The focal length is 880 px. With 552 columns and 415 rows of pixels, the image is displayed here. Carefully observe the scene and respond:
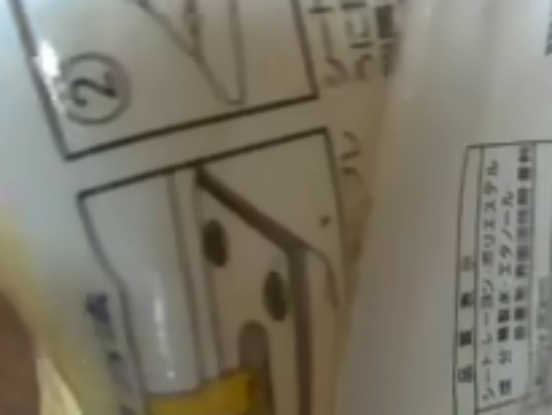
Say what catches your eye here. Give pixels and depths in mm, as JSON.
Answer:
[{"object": "pale yellow printed plastic packet", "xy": [324, 160], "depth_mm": 84}]

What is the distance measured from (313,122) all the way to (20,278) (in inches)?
1.24

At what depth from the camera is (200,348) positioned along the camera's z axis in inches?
3.05

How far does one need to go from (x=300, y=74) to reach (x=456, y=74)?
0.05 m

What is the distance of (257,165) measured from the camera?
8.1cm

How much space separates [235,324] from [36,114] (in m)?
0.03

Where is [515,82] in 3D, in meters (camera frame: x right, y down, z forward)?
(0.036, -0.019, 0.133)

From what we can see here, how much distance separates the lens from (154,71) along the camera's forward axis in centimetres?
8.0

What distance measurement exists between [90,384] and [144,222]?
0.051 feet

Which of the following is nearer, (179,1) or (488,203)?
(179,1)

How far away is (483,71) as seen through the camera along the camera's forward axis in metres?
0.13

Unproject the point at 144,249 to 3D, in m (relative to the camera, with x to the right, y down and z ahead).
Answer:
(-0.012, 0.004, 0.078)

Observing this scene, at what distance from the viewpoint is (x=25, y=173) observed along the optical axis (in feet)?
0.26

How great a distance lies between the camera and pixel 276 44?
85mm

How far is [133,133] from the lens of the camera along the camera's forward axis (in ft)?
0.26

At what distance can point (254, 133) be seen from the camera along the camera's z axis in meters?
0.08
